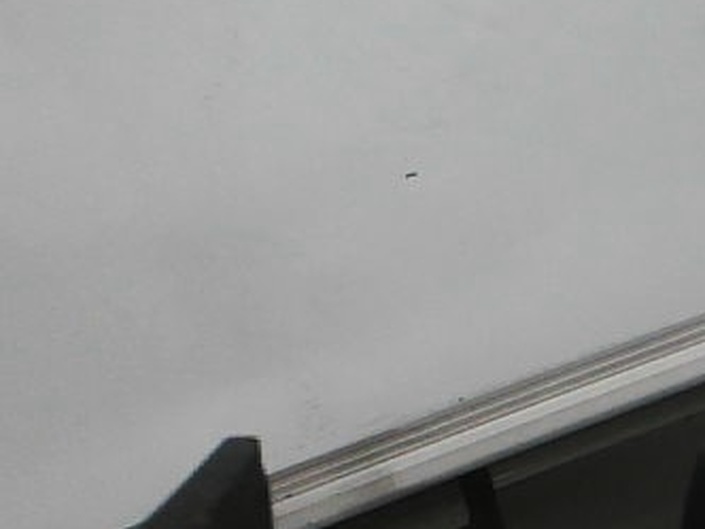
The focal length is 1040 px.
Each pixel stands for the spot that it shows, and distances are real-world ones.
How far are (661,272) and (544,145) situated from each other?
53mm

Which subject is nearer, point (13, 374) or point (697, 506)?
point (697, 506)

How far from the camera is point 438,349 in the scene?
0.285 m

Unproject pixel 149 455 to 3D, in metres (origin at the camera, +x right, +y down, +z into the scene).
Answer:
(-0.051, 0.049, 0.281)

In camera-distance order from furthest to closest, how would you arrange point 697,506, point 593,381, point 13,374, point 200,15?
1. point 593,381
2. point 13,374
3. point 200,15
4. point 697,506

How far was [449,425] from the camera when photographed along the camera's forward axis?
29.0 cm

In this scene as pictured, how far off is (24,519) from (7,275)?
0.215 ft

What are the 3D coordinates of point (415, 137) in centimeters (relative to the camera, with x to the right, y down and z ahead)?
(1.6, -3.2, 26.2)

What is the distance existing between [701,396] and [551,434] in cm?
5.4

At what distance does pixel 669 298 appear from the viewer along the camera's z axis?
0.291m

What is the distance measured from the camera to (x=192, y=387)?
27.6 centimetres

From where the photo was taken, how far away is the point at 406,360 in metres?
0.284

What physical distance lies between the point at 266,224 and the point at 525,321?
0.252 feet

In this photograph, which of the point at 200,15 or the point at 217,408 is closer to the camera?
the point at 200,15

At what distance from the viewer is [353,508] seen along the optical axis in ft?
0.956

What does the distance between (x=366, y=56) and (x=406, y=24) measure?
1.2 cm

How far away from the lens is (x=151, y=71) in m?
0.248

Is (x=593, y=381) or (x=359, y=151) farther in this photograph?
(x=593, y=381)

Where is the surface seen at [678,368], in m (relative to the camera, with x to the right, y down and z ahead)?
(0.093, 0.030, 0.293)

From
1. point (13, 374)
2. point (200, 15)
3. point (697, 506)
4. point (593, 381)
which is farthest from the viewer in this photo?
point (593, 381)

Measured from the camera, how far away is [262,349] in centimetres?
27.6

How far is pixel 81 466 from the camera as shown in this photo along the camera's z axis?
27.9 cm

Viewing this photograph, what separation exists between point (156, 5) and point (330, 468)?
0.130 m
